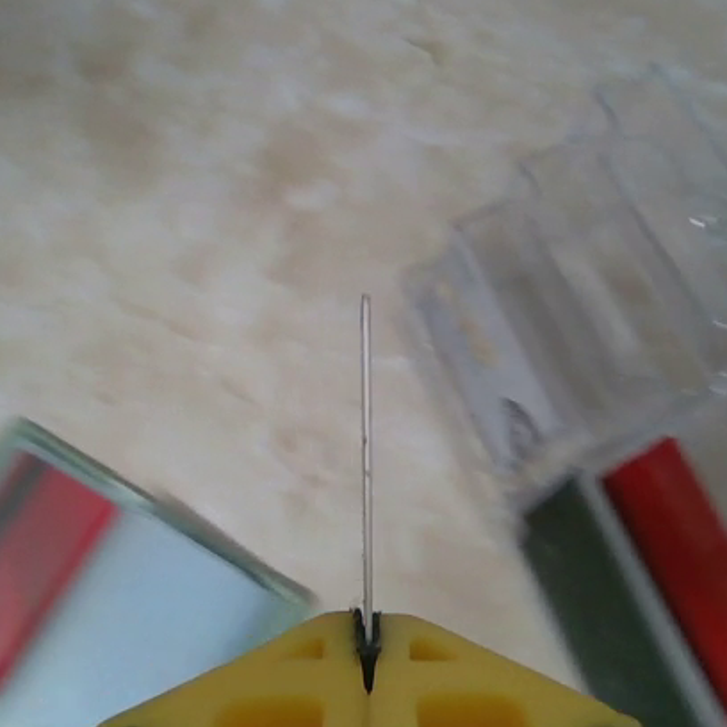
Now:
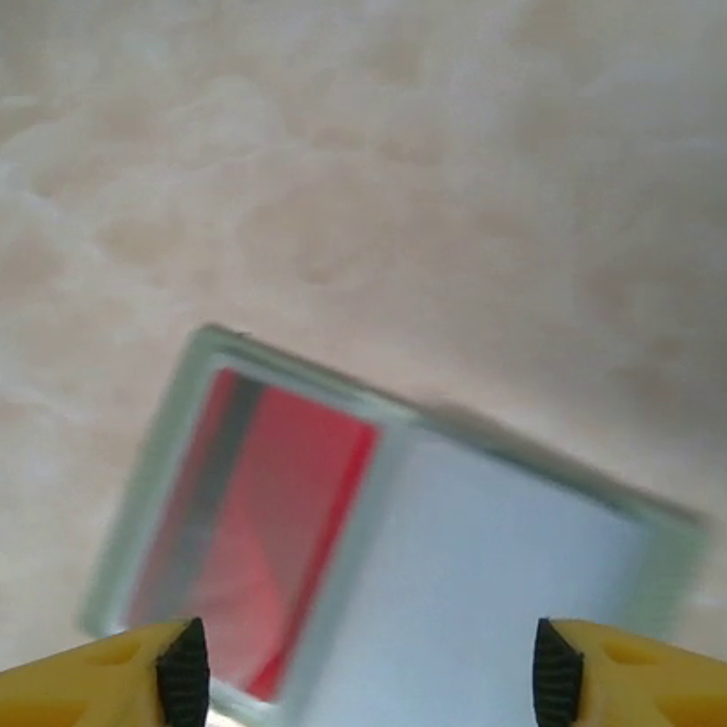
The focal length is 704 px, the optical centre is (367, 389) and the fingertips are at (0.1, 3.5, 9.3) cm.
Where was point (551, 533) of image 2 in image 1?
[208, 591]
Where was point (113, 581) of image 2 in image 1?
out of view
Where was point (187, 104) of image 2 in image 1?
[51, 269]
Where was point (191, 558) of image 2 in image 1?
out of view
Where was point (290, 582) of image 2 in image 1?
[26, 608]
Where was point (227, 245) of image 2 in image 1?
[52, 367]
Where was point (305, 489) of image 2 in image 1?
[55, 542]
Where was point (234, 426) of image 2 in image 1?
[20, 492]
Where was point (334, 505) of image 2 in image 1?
[71, 555]
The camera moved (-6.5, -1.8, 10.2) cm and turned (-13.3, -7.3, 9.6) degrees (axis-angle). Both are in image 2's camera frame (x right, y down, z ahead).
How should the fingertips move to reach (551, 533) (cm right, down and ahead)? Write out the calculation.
In image 1: (208, 591)
Lens distortion: small
Corrected for the turn = (208, 591) rotated by (13.3, 7.3, -9.6) degrees = (325, 436)
Parallax in x = 325 - 551 = -226 px
Pixels from centre = 325 - 367 = -42 px
Depth = (focal length * move right - pixels from centre * move ahead) / parallax = (704 * (-6.5) - (-42) * 10.2) / (-226) = (-4576 - (-428.4)) / (-226) = -4147.6 / (-226) = 18.4 cm
Right of the camera = (x - centre x) * depth / focal length = (551 - 367) * 18.4 / 704 = 4.8 cm
Down from the camera = (y - centre y) * depth / focal length = (533 - 389) * 18.4 / 704 = 3.8 cm
From the fingertips = (right, down, depth) - fingertips = (4.8, 3.8, 18.4) - (0.1, 3.5, 9.3) = (4.7, 0.3, 9.1) cm
Would closing now pinch that exact spot? no
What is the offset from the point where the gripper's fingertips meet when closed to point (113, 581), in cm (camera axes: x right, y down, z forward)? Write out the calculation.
In image 1: out of view, so can't triangulate
Estimated depth ≈ 21.7 cm
Right of the camera = (x - centre x) * depth / focal length = (113 - 367) * 21.7 / 704 = -7.8 cm
Down from the camera = (y - centre y) * depth / focal length = (581 - 389) * 21.7 / 704 = 5.9 cm
From the fingertips = (right, down, depth) - fingertips = (-7.8, 5.9, 21.7) - (0.1, 3.5, 9.3) = (-7.9, 2.4, 12.4) cm
Would closing now pinch that exact spot? no
